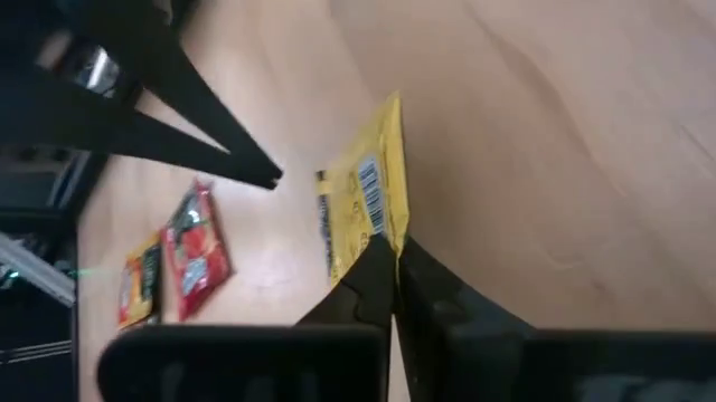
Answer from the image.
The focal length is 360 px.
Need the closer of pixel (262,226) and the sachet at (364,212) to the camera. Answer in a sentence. Of pixel (262,226) and the sachet at (364,212), the shallower in depth is the sachet at (364,212).
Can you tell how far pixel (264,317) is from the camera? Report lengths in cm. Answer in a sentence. Measured from the camera, pixel (264,317) is 18 cm away.
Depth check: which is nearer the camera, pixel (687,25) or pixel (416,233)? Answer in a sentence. Of the two, pixel (687,25) and pixel (416,233), the one nearest the camera is pixel (687,25).
